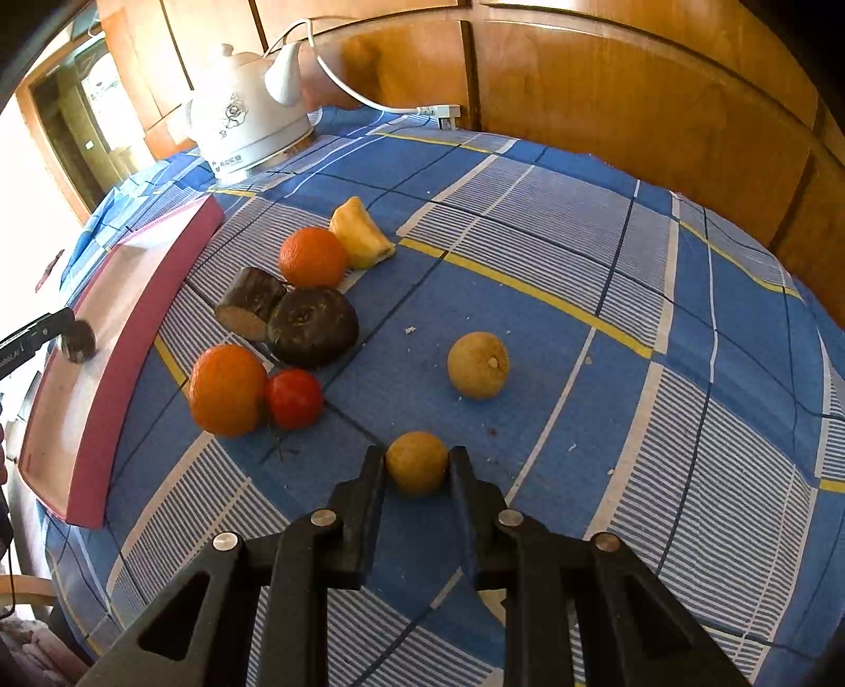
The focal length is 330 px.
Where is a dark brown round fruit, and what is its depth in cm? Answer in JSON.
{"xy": [312, 325], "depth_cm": 14.2}
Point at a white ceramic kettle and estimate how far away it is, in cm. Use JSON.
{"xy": [242, 127], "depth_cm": 25.0}
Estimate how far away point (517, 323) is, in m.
0.155
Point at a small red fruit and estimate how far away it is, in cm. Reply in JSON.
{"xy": [291, 392], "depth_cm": 12.6}
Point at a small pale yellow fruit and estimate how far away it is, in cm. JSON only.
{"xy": [418, 456], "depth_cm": 11.0}
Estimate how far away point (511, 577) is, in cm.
6.4
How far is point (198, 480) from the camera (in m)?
0.128
